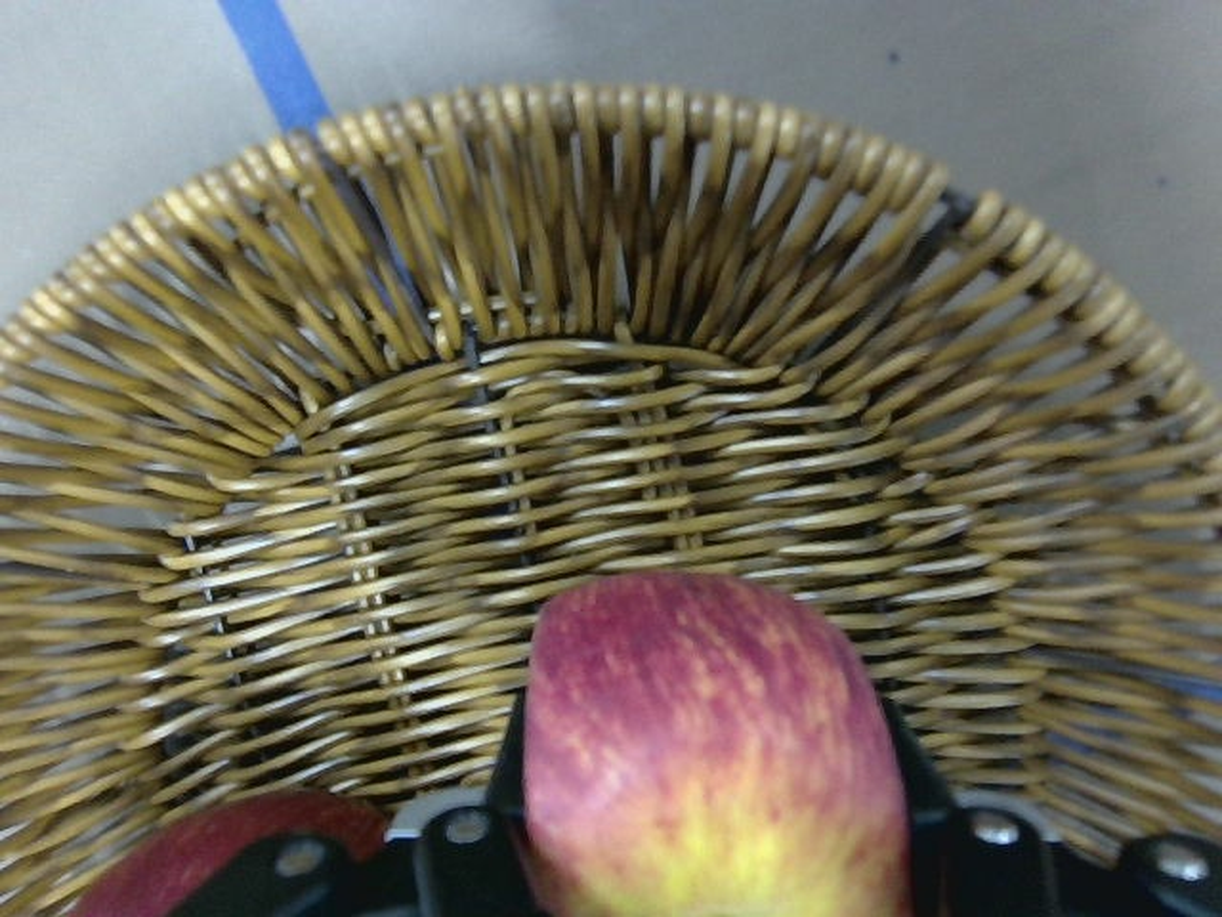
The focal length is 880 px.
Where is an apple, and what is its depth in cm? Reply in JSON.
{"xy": [711, 772], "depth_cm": 10.9}
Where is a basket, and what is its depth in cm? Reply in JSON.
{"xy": [461, 354], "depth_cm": 17.7}
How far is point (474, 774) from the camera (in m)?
0.191
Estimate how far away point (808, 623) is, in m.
0.131
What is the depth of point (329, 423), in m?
0.178
